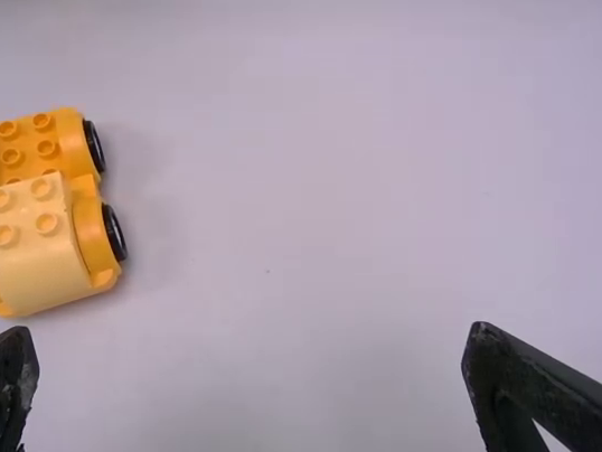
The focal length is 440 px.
Seen from the wrist camera, the paler yellow block near x=33, y=256 is offset from the fingertips by 8 cm left.
Relative to where the gripper currently aims, the orange-yellow wheeled chassis near x=74, y=144 lies 8 cm left and 0 cm up.
The fingertips would come level with the paler yellow block near x=33, y=256 after a forward move of 7 cm.
The forward offset of the orange-yellow wheeled chassis near x=74, y=144 from the gripper's fingertips along the gripper's axis is 12 cm.
